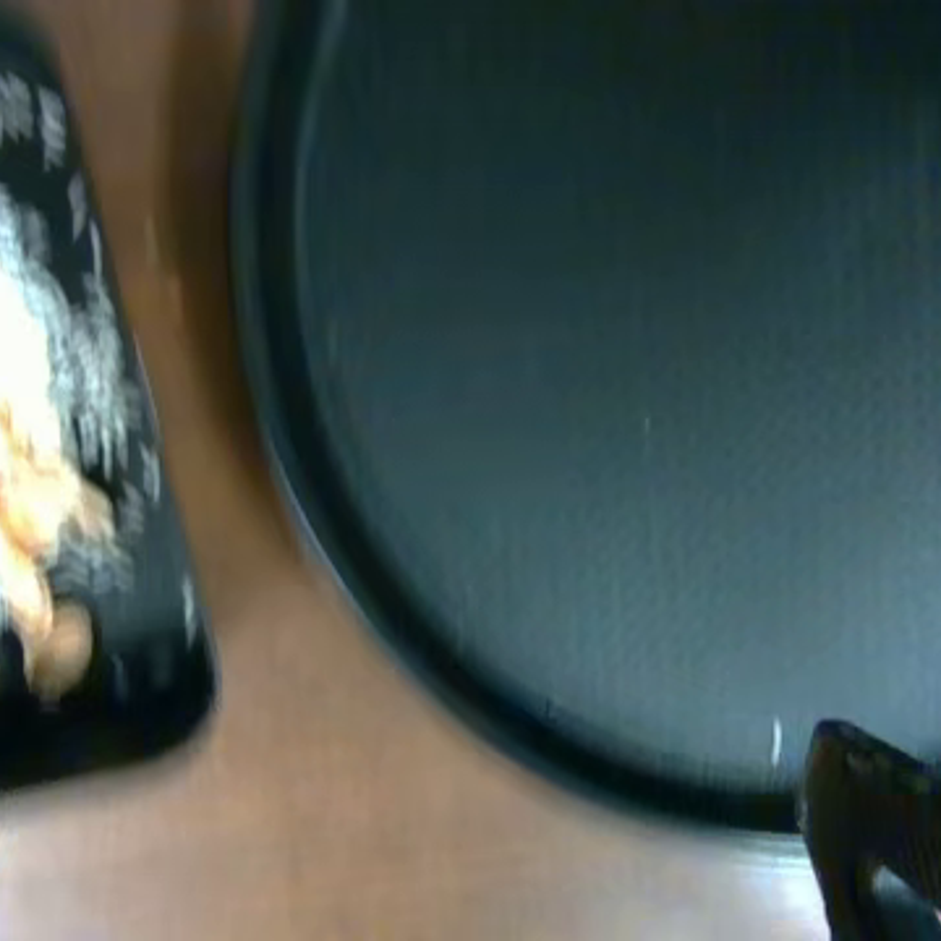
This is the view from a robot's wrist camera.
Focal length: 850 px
- distance, fingertips to the large round black tray at <738, 393> (inches): 7.3
- end effector lateral offset to the flat black tray at <124, 652> (inches; count right as positive): -3.0
